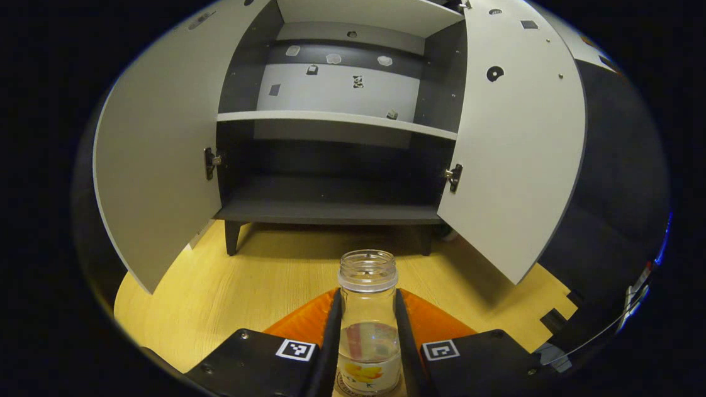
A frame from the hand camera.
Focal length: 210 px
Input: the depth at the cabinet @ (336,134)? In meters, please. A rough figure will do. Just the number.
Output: 0.52
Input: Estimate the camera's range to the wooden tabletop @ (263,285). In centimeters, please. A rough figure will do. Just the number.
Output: 31
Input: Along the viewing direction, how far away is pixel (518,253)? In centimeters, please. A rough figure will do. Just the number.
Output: 18
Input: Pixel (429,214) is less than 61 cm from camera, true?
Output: Yes
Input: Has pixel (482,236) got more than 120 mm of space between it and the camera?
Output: Yes
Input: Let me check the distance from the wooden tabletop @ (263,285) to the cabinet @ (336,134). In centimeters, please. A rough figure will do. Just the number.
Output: 44
